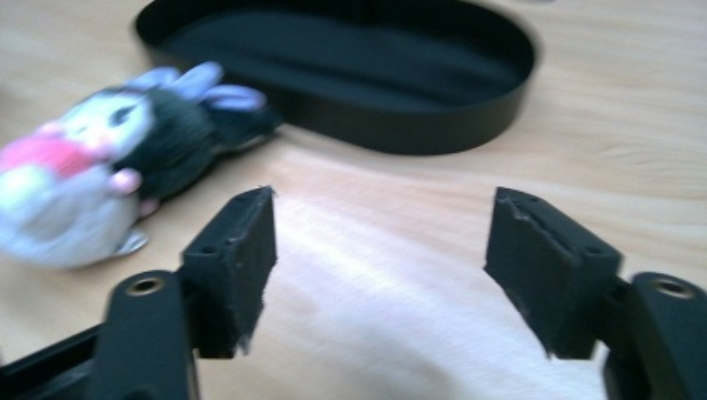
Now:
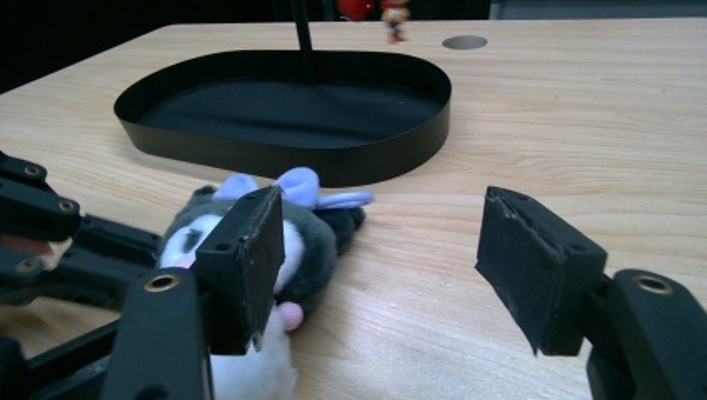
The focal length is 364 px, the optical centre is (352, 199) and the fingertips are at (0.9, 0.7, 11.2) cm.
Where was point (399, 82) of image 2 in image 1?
[469, 33]
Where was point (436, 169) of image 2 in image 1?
[512, 146]
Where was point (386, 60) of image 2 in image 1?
[456, 8]
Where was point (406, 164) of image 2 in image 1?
[474, 138]
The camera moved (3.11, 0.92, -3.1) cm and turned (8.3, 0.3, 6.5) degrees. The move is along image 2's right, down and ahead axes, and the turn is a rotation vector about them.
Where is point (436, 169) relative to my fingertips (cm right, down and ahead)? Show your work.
In image 1: (512, 146)
Lens distortion: small
Without the rotation = (512, 146) rotated by (-8.3, -0.3, -6.5) degrees = (504, 182)
Shift in x = 504 − 436 = 68 px
Pixels from centre = 504 − 352 = 152 px
Depth = (focal length × move right − pixels from centre × move ahead) ÷ shift = (364 × 3.11 − 152 × (-3.1)) ÷ 68 = (1132.04 − (-471.2)) ÷ 68 = 1603.24 ÷ 68 = 23.6 cm
Right of the camera = (x − centre x) × depth ÷ focal length = (436 − 352) × 23.6 ÷ 364 = 5.4 cm
Down from the camera = (y − centre y) × depth ÷ focal length = (169 − 199) × 23.6 ÷ 364 = -1.9 cm
From the fingertips = (right, down, depth) − fingertips = (5.4, -1.9, 23.6) − (0.9, 0.7, 11.2) = (4.5, -2.6, 12.4) cm
Would closing now pinch that exact spot? no
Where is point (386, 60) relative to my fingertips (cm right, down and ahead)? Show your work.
In image 1: (456, 8)
Lens distortion: small
Without the rotation = (456, 8) rotated by (-8.3, -0.3, -6.5) degrees = (429, 62)
Shift in x = 429 − 386 = 43 px
Pixels from centre = 429 − 352 = 77 px
Depth = (focal length × move right − pixels from centre × move ahead) ÷ shift = (364 × 3.11 − 77 × (-3.1)) ÷ 43 = (1132.04 − (-238.7)) ÷ 43 = 1370.74 ÷ 43 = 31.9 cm
Right of the camera = (x − centre x) × depth ÷ focal length = (386 − 352) × 31.9 ÷ 364 = 3.0 cm
Down from the camera = (y − centre y) × depth ÷ focal length = (60 − 199) × 31.9 ÷ 364 = -12.2 cm
From the fingertips = (right, down, depth) − fingertips = (3.0, -12.2, 31.9) − (0.9, 0.7, 11.2) = (2.1, -12.9, 20.7) cm
Would closing now pinch that exact spot? no
